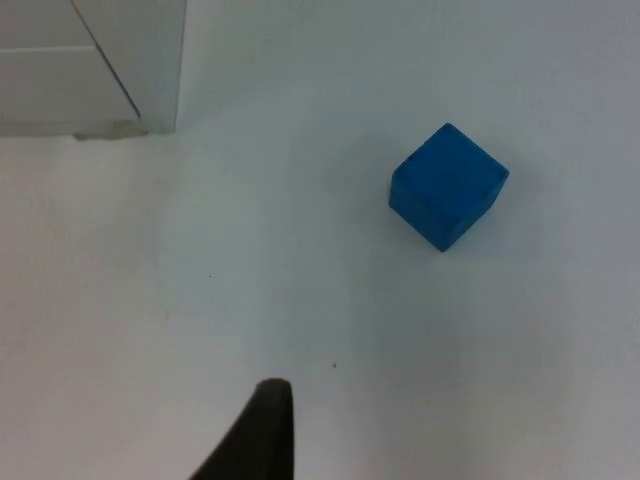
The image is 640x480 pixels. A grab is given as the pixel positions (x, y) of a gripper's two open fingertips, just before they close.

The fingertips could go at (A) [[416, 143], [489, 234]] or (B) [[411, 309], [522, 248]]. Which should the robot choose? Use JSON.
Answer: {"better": "A", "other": "misses"}

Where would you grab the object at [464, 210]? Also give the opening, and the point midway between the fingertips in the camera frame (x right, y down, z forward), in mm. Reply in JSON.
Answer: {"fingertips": [[375, 209], [513, 179]], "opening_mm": 88, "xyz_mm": [78, -40, 381]}

